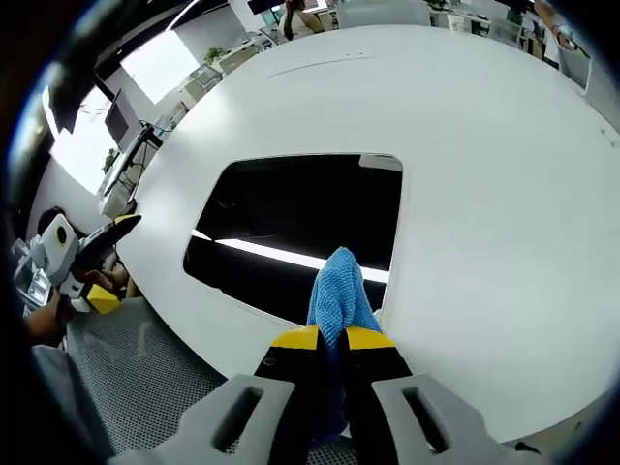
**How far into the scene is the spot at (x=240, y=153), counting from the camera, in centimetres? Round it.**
26 cm

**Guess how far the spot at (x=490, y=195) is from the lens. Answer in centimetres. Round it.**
13 cm

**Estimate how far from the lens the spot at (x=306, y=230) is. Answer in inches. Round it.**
7 in

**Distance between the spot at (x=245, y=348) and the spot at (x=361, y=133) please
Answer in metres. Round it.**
0.24 m

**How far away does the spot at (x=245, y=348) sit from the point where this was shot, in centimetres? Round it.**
15 cm

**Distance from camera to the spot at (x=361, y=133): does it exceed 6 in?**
Yes

